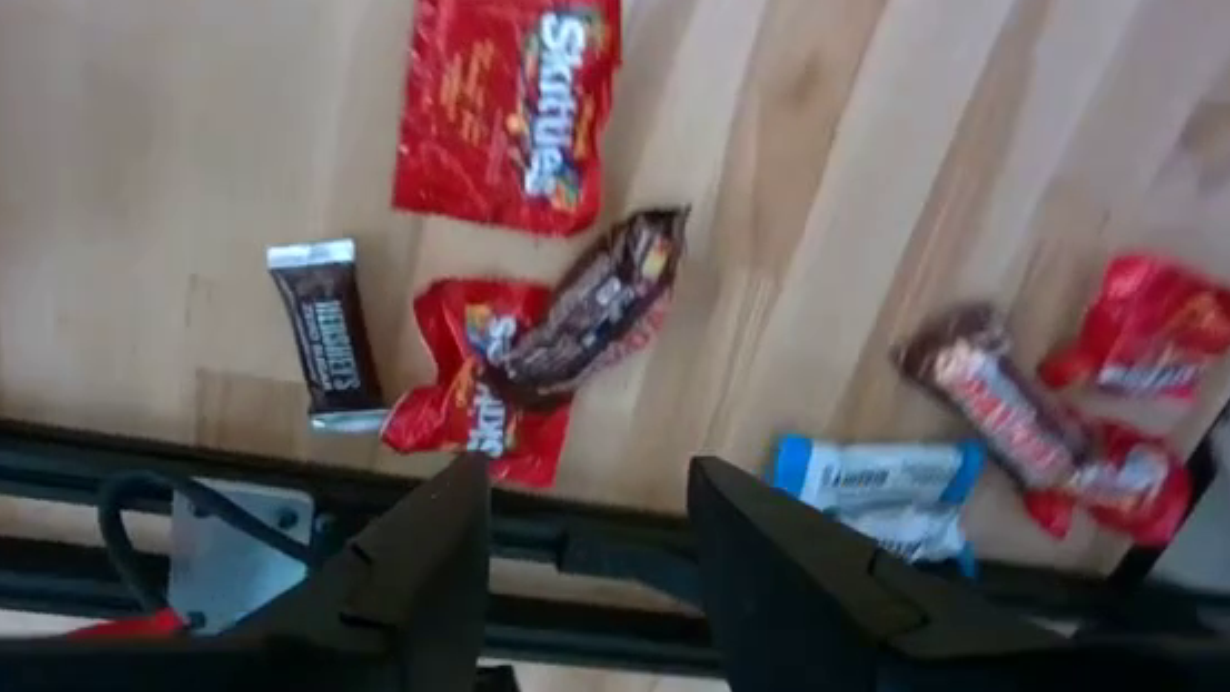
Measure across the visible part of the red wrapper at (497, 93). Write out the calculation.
True size ≈ 6.7 cm
Edge pixels: (408, 81), (608, 109)
Size in pixels = sqrt((608 - 408)^2 + (109 - 81)^2) = 202 px
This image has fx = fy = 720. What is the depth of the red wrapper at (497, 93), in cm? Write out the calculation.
Distance from the camera = focal length * true size / size in pixels = 720 * 6.7 / 202 = 23.9 cm
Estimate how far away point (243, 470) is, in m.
0.275
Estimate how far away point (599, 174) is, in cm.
25.1
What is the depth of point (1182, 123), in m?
0.273
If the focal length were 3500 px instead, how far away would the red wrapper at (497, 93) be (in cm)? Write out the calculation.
Distance from the camera = focal length * true size / size in pixels = 3500 * 6.7 / 202 = 116.1 cm
